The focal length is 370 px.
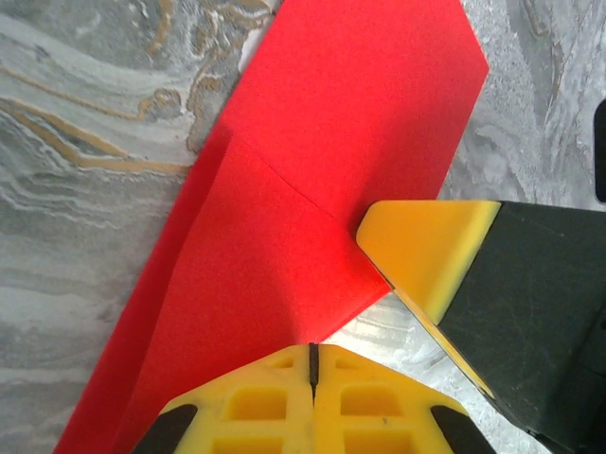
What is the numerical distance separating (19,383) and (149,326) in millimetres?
25

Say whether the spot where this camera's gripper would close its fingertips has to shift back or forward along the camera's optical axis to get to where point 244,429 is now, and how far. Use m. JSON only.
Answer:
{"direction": "back", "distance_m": 0.035}

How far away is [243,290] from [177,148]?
0.133 ft

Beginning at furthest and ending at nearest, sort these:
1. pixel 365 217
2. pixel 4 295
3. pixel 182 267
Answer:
pixel 365 217
pixel 182 267
pixel 4 295

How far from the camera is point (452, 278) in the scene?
0.09m

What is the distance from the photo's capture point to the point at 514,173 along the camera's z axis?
0.648 feet

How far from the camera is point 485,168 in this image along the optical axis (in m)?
0.18

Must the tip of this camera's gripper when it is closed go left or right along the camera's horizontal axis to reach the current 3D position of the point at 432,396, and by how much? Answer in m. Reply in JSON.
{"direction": "right", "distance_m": 0.021}

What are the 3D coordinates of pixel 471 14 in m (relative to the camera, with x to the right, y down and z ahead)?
(0.068, -0.088, 0.152)

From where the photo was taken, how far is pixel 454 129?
0.509ft

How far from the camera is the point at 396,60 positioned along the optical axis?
127 millimetres

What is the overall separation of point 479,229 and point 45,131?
0.10 meters

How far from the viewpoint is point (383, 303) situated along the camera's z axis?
0.14m

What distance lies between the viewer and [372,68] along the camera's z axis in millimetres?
120

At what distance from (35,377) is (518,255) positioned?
0.361 ft

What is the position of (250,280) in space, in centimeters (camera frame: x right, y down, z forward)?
(-1.6, 1.4, 10.2)

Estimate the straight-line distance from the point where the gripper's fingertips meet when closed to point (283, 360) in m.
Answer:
0.01

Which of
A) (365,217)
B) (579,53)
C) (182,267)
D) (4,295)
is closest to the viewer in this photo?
(4,295)

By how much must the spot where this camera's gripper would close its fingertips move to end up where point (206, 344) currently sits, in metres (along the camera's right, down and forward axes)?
(-0.027, -0.005, 0.003)

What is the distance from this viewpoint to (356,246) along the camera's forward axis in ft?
0.41

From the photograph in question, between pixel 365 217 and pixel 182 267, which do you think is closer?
pixel 182 267

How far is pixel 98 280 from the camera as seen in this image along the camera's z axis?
7.8 centimetres

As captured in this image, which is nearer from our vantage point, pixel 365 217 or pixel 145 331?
pixel 145 331

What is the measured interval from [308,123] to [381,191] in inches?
1.53

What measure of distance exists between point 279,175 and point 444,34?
0.09m

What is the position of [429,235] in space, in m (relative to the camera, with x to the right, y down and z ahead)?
(0.033, 0.002, 0.101)

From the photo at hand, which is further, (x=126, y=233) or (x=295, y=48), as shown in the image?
(x=295, y=48)
